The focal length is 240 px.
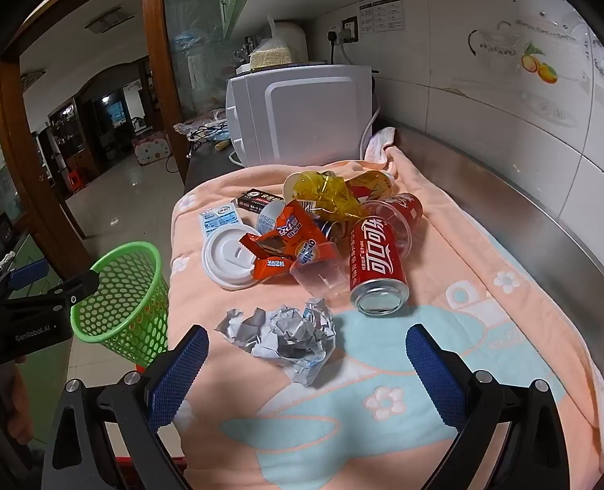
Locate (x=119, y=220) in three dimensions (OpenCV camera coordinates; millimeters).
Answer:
(-1972, -293, 2093)

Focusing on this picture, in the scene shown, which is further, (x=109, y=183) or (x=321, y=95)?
(x=109, y=183)

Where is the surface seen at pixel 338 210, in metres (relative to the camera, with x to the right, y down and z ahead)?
(0.044, -0.042, 0.291)

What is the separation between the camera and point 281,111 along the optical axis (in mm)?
424

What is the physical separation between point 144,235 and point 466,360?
88.39 inches

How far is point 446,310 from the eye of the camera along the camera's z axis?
0.846 feet

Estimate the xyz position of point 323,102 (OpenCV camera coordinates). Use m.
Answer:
(0.042, -0.291, 0.434)

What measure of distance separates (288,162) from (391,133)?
0.247 metres

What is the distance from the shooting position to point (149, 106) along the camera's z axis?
3.627m

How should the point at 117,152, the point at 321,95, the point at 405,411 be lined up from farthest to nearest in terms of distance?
1. the point at 117,152
2. the point at 321,95
3. the point at 405,411

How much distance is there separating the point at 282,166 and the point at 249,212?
11.7 cm

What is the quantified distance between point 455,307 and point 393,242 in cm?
12.1

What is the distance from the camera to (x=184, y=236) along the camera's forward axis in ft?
1.361

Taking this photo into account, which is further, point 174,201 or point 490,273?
point 174,201

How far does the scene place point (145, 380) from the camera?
0.063 metres

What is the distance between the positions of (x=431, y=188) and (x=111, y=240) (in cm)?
252.9

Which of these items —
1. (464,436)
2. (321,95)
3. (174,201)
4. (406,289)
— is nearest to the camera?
(464,436)

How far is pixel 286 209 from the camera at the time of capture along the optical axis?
269mm

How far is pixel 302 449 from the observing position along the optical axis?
0.540ft

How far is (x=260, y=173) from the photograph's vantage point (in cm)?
47.5

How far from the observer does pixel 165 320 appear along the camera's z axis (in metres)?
0.424

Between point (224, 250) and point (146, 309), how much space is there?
0.214m

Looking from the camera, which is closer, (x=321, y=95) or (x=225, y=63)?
(x=321, y=95)
